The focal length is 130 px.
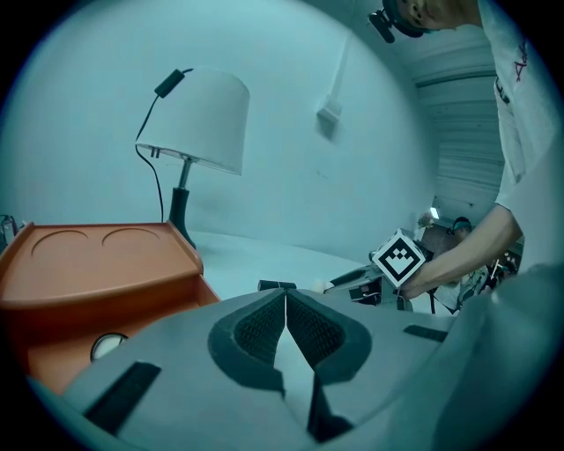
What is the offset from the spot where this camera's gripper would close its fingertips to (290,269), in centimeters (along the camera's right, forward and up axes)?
(1.0, 23.6, -7.2)

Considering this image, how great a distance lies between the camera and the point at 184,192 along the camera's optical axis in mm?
235

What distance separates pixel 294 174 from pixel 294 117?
0.22 m

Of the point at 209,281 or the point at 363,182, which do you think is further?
the point at 363,182

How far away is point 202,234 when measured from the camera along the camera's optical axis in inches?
14.54

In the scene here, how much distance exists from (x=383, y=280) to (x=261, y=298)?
0.20 meters

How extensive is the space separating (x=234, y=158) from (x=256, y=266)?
243 millimetres

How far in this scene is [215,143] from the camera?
0.548 feet

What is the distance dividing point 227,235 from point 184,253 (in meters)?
0.28

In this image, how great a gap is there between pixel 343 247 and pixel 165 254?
71.8 cm

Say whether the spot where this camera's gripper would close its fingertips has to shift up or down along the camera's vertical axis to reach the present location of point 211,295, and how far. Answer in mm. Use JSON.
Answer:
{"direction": "down", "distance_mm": 27}

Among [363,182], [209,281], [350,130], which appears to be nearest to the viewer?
[209,281]

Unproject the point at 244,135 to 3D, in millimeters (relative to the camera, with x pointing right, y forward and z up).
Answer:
(-78, 233, 177)

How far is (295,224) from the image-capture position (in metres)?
0.53

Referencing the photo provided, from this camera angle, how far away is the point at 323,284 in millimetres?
262

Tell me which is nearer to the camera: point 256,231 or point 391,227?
point 256,231

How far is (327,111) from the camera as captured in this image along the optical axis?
0.40m

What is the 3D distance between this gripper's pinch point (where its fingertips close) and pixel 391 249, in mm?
177

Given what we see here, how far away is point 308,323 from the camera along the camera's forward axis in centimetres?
7.6

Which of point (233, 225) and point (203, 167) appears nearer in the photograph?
point (203, 167)

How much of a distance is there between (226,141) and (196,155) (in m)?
0.06

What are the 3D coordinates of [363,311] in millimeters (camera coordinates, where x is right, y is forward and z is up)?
(49, 65, -54)

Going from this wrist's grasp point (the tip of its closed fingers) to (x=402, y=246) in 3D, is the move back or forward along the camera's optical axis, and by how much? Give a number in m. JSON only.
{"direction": "forward", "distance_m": 0.057}

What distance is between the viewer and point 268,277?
0.931ft

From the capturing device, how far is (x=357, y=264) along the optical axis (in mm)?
546

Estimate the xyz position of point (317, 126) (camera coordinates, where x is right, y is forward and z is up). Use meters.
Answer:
(0.134, 0.447, 0.383)

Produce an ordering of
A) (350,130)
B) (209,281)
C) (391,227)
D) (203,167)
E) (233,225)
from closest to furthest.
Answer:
(209,281), (203,167), (233,225), (350,130), (391,227)
